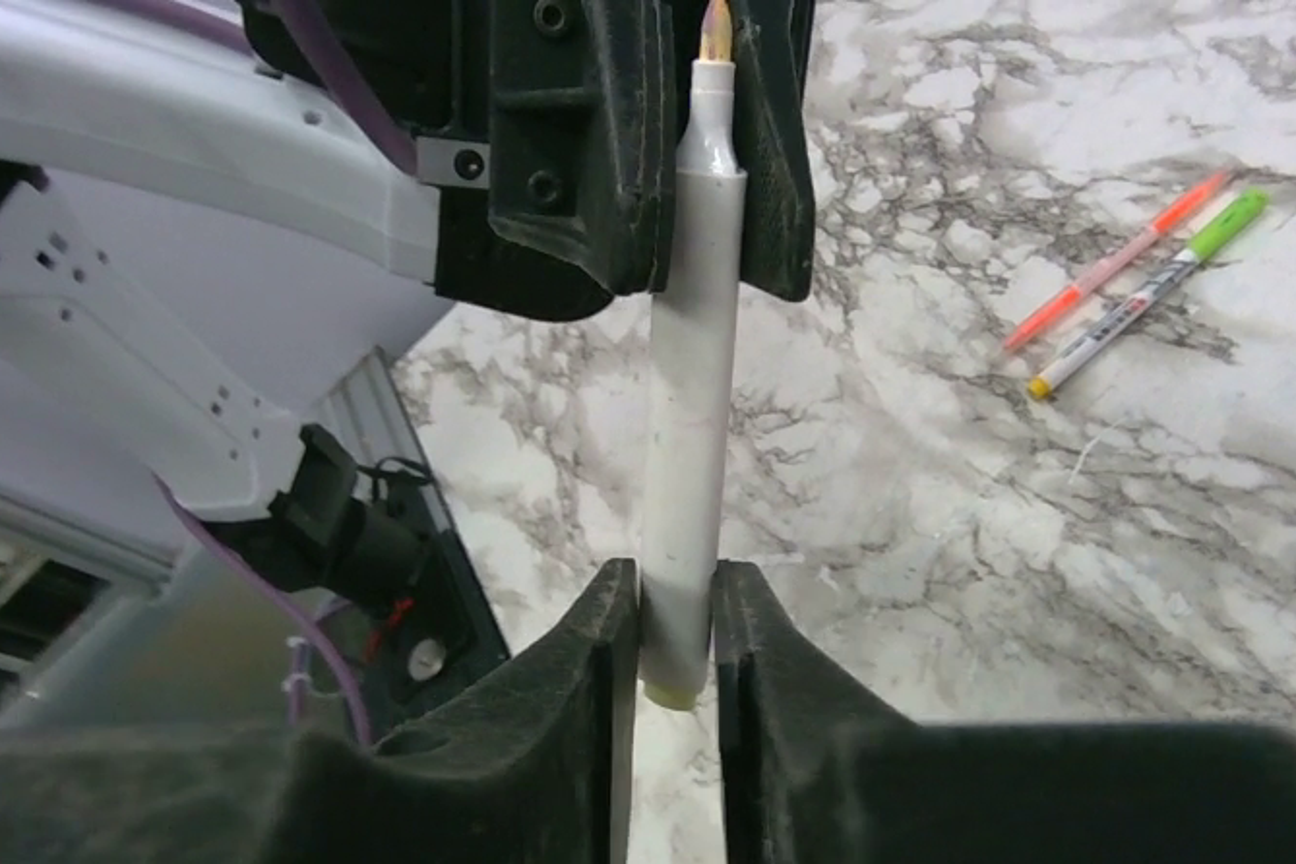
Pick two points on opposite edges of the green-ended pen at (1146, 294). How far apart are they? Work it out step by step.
True span: about 14.5 cm
Opposite edges: (1031, 394), (1264, 193)
Span in pixels = sqrt((1264 - 1031)^2 + (394 - 193)^2) = 308 px
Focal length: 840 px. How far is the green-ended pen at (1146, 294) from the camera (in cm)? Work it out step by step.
Distance from the camera = focal length * true span / span in pixels = 840 * 14.5 / 308 = 39.5 cm
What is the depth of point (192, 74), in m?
0.25
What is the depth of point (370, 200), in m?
0.27
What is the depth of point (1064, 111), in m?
0.50
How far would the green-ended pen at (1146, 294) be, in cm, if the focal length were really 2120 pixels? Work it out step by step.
Distance from the camera = focal length * true span / span in pixels = 2120 * 14.5 / 308 = 99.8 cm
